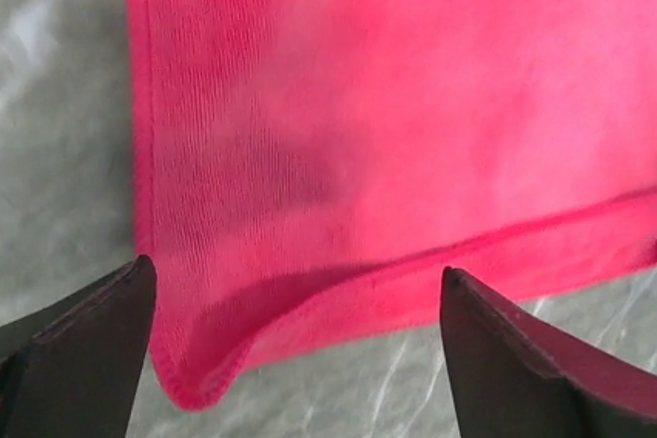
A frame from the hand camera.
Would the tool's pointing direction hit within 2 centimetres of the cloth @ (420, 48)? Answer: Nope.
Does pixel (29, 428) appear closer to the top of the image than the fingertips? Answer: Nope.
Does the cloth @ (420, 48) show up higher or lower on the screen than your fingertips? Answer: Higher.
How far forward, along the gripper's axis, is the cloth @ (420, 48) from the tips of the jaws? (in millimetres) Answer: Approximately 105 millimetres.
